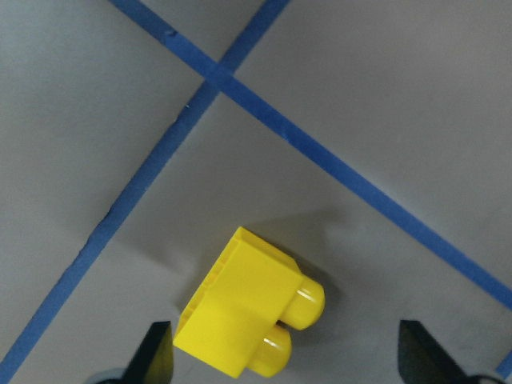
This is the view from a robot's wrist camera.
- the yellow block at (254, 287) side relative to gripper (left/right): Left.
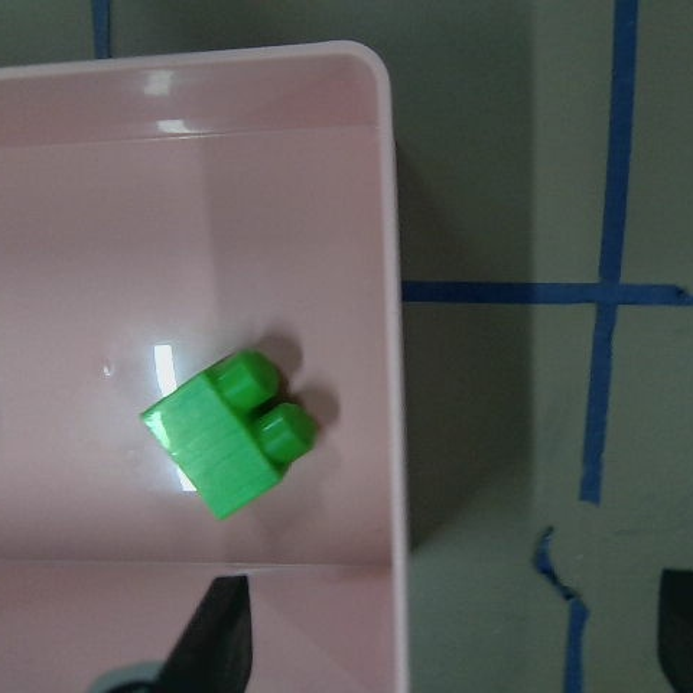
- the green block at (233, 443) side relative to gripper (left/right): Left.
